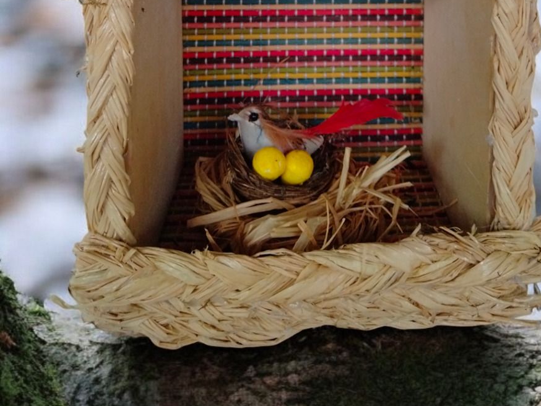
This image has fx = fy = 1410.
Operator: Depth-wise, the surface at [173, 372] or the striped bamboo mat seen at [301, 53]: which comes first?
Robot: surface at [173, 372]
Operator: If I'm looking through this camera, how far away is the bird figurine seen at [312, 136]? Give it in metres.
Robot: 0.481
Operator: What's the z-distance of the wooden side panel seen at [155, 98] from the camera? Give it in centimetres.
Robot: 46.1
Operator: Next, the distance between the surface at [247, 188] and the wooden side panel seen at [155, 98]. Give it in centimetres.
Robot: 4.3
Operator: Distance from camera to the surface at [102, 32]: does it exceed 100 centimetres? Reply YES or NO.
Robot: NO
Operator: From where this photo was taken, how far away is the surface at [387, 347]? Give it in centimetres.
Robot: 43.9
